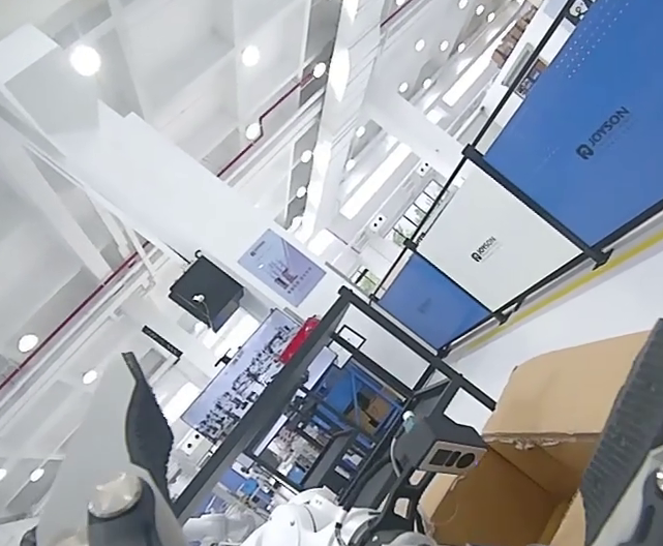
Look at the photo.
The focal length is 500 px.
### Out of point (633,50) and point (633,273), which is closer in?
point (633,50)

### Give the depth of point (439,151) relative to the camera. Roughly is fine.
5.6 m

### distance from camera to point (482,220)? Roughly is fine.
3.5 m

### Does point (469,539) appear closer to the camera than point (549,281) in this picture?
yes

